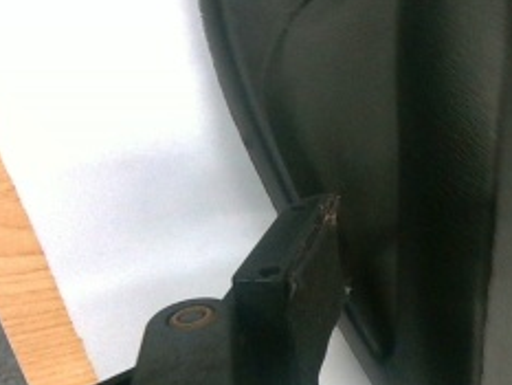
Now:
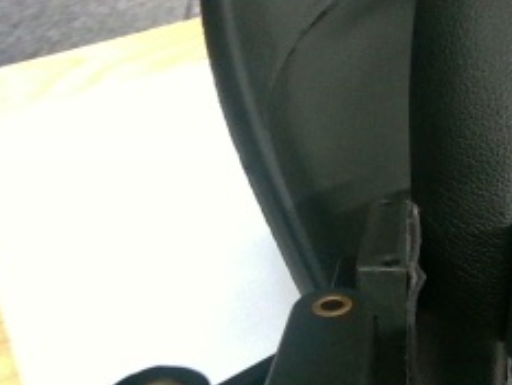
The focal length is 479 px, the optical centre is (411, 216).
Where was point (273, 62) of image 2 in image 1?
moved
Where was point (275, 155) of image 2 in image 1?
moved
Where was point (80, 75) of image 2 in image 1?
out of view
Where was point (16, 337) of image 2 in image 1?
out of view
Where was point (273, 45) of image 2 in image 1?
moved
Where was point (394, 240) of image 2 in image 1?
on the gripper
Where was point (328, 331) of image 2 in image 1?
on the gripper
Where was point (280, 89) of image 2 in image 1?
moved
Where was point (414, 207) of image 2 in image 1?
on the gripper
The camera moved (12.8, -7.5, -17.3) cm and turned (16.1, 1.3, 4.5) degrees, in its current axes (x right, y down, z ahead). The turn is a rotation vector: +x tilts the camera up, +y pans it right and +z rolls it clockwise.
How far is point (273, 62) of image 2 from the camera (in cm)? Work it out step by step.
Match in image 1: it moved, so can't triangulate
Depth by eye ≈ 10.6 cm
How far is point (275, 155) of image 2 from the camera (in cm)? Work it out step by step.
Match in image 1: it moved, so can't triangulate
Depth by eye ≈ 10.4 cm
